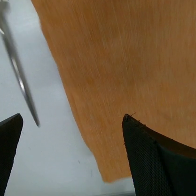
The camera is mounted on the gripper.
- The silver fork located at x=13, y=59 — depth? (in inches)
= 8.8
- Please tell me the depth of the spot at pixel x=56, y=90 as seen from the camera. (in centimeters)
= 25.0
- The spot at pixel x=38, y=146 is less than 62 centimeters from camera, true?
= Yes
